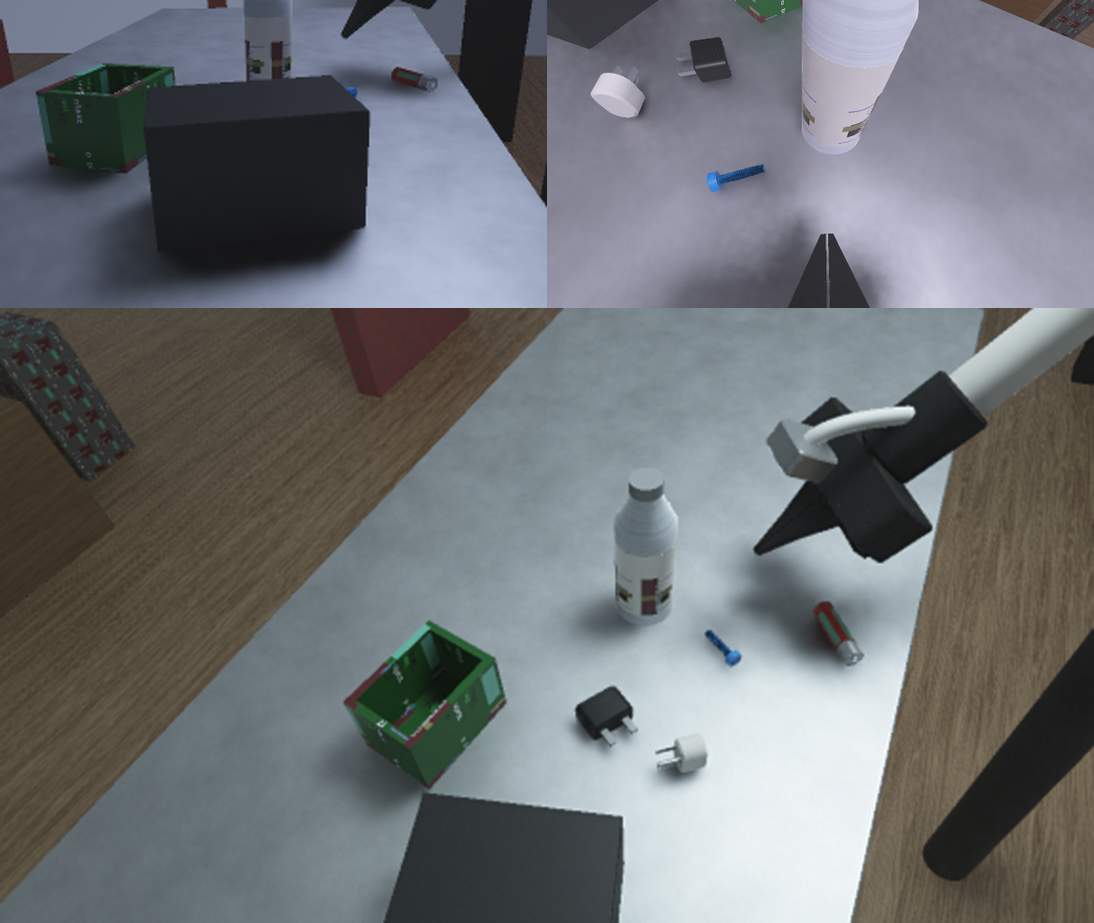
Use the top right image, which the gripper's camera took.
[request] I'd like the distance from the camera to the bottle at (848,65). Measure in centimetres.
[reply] 10.3 cm
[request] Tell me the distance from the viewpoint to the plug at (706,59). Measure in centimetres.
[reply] 19.8 cm
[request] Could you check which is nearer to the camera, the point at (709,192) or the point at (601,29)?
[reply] the point at (709,192)
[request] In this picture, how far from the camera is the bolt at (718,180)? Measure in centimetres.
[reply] 15.7 cm
